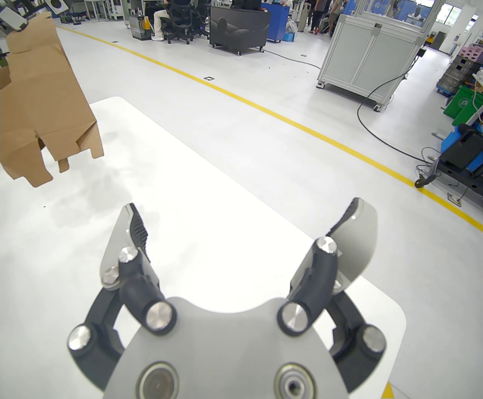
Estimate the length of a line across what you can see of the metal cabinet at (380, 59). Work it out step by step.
Physical span ≈ 98.3 cm
Endpoints: (331, 40), (408, 71)
Apparent span = √((408 − 331)² + (71 − 40)²) = 83 px
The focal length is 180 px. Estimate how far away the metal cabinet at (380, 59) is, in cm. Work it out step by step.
Distance from the camera = focal length × physical span ÷ apparent span = 180 × 98.3 ÷ 83 = 213.2 cm
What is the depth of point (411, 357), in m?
0.69
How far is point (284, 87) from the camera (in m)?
2.34
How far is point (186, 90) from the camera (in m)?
1.93
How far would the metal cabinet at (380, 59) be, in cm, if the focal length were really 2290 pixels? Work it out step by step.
Distance from the camera = focal length × physical span ÷ apparent span = 2290 × 98.3 ÷ 83 = 2712.1 cm
